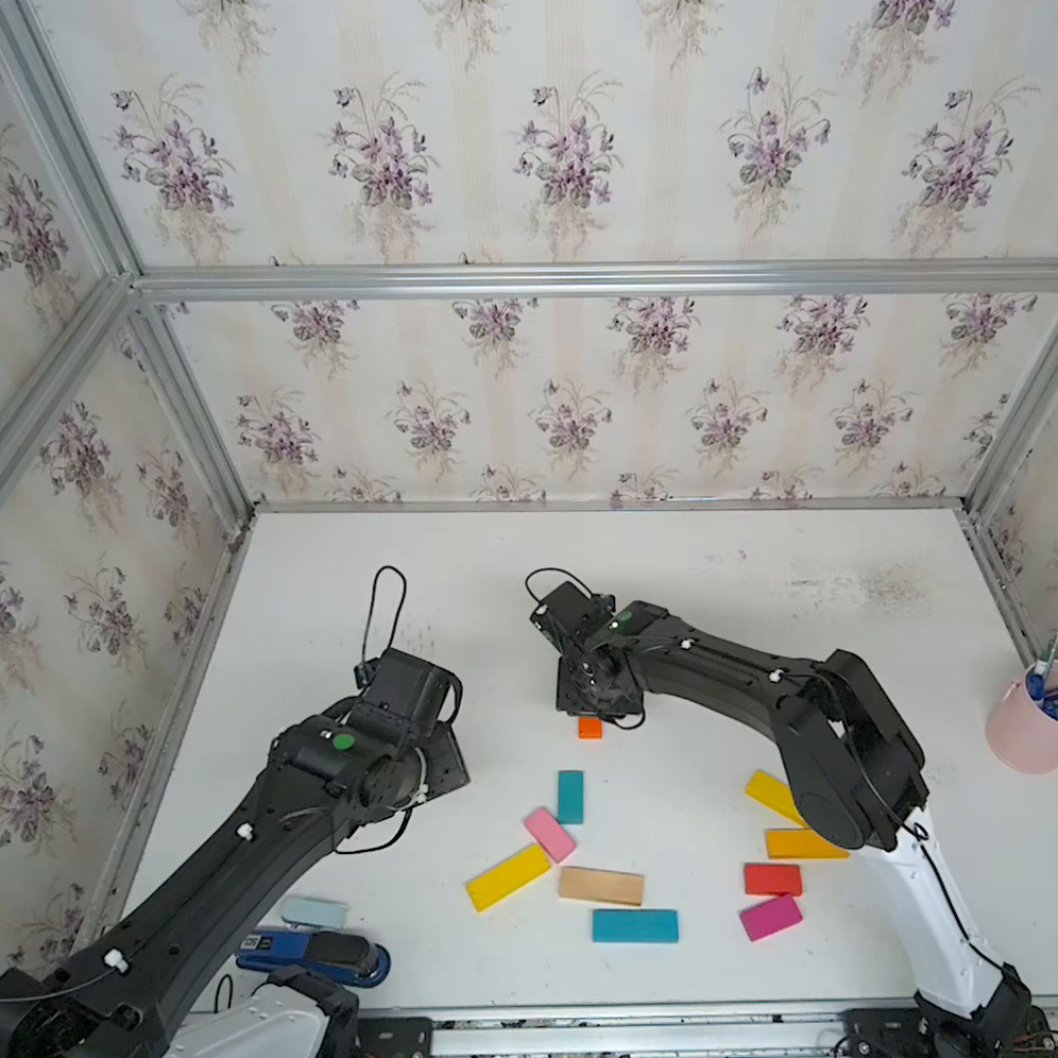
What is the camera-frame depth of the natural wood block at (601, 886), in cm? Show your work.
Edge pixels: (559, 880), (643, 891)
Physical size ≈ 9.4 cm
Apparent size = √((643 - 559)² + (891 - 880)²) = 85 px
Focal length ≈ 780 px
Depth = focal length · physical size / apparent size = 780 · 9.4 / 85 = 86.3 cm
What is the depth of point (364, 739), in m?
0.577
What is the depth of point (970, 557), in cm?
118.1
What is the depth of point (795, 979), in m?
0.819
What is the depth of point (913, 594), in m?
1.125
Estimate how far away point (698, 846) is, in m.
0.883
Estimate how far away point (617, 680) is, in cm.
75.4
